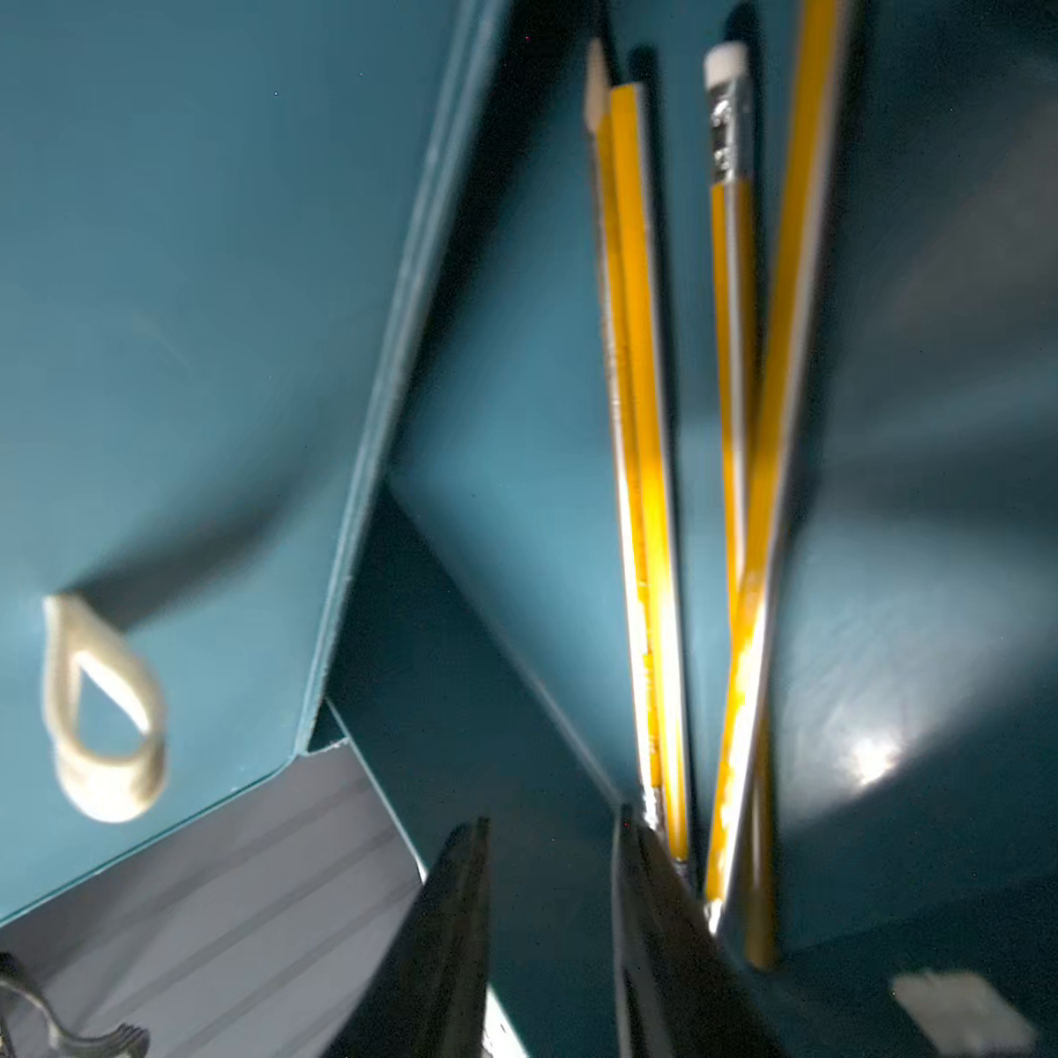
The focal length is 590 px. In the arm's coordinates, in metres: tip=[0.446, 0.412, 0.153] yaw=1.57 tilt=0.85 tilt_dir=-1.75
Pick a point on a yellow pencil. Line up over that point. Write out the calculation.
Yellow pencil: at (821, 53)
Going straight down, the gripper lands at: (757, 703)
Offset right in the image ≈ 0.006 m
Offset up in the image ≈ 0.110 m
Image right, in the arm's axes = (cos(yaw), sin(yaw)) = (cos(1.57), sin(1.57)) = (0.001, 1.000)
Image up, in the arm's axes = (-sin(yaw), cos(yaw)) = (-1.000, 0.001)
Move = offset right × image right + offset up × image up = 0.006 × (0.001, 1.000) + 0.110 × (-1.000, 0.001) = (-0.110, 0.006) m
New position = tip + move = (0.446, 0.412) + (-0.110, 0.006) = (0.336, 0.418) m
Distance to move = √((-0.110)² + 0.006²) = 0.110 m
Lined up to begin with (within 0.02 m)? 0.110 ≥ 0.02, so no
